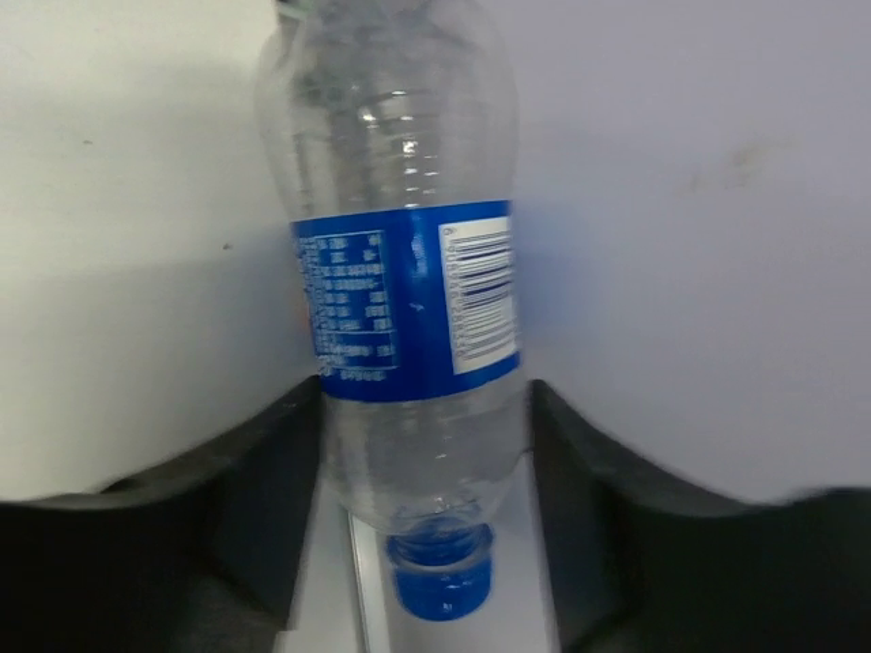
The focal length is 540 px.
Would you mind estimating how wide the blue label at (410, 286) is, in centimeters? 4.7 cm
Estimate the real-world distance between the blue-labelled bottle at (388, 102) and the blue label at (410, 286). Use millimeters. 39 mm
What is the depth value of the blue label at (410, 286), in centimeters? 11.2 cm
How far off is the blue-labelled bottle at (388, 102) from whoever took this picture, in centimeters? 11.2 cm
